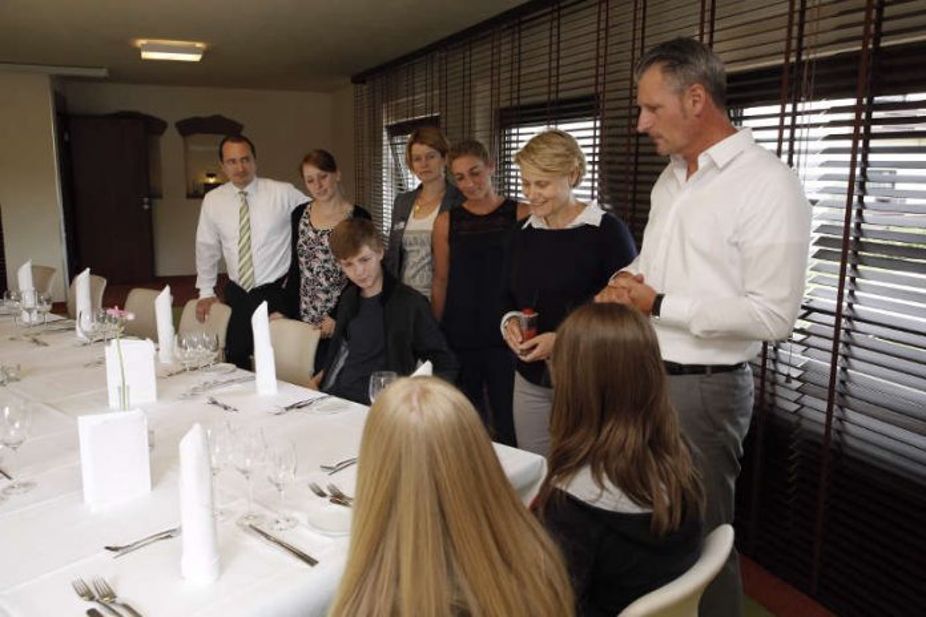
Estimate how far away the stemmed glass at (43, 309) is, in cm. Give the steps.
Edges: (37, 290), (38, 324)
True size ≈ 17.1 cm
Apparent size = √((38 − 37)² + (324 − 290)²) = 34 px
Focal length ≈ 720 px
Distance from the camera = focal length × true size / apparent size = 720 × 17.1 / 34 = 362.1 cm
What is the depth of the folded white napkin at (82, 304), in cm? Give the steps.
Edges: (83, 270), (85, 341)
True size ≈ 33.2 cm
Apparent size = √((85 − 83)² + (341 − 270)²) = 71 px
Distance from the camera = focal length × true size / apparent size = 720 × 33.2 / 71 = 336.7 cm
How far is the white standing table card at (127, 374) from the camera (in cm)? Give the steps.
Edges: (129, 338), (129, 409)
True size ≈ 22.2 cm
Apparent size = 409 − 338 = 71 px
Distance from the camera = focal length × true size / apparent size = 720 × 22.2 / 71 = 225.1 cm
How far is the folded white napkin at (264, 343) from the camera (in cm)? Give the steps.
Edges: (260, 304), (267, 396)
True size ≈ 30.9 cm
Apparent size = √((267 − 260)² + (396 − 304)²) = 92 px
Distance from the camera = focal length × true size / apparent size = 720 × 30.9 / 92 = 241.8 cm
